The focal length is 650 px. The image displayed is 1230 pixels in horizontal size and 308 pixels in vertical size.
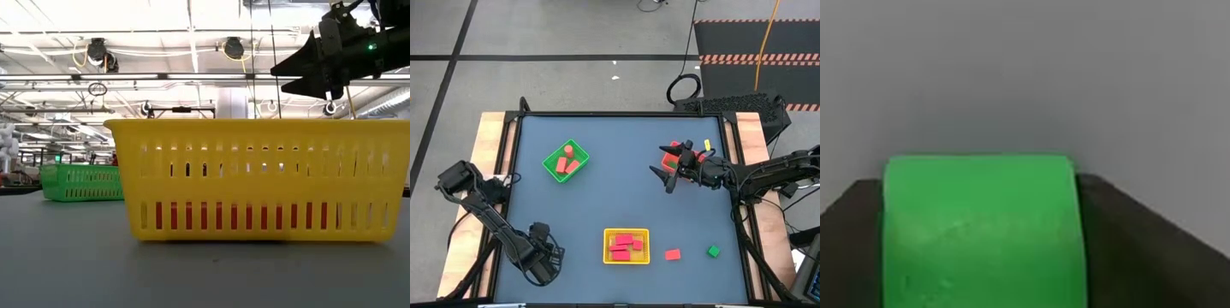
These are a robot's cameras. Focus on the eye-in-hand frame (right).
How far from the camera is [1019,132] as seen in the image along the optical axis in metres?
0.12

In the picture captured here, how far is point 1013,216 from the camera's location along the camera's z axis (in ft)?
0.32

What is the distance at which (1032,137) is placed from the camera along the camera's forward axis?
0.12m

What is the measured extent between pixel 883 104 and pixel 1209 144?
6.1 cm

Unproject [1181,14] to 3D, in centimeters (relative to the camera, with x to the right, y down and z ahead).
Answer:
(2.7, -2.5, 11.9)

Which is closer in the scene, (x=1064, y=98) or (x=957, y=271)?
(x=957, y=271)

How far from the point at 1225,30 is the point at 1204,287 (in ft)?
0.21

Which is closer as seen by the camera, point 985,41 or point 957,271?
point 957,271

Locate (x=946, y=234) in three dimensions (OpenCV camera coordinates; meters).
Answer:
(-0.012, 0.012, 0.096)

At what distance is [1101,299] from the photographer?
90 mm

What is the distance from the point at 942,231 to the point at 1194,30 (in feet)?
0.19

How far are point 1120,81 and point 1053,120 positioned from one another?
0.01 metres

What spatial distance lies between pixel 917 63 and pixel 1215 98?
5.5 cm

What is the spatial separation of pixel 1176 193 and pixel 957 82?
4.7 centimetres

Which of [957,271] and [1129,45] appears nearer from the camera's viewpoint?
[957,271]

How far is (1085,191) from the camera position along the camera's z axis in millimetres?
97

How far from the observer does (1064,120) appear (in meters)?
0.12

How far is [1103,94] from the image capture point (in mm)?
123

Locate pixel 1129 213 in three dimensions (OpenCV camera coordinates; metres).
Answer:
(0.013, 0.008, 0.091)

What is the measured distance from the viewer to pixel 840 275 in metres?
0.07

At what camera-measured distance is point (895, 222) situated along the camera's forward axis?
0.313 feet
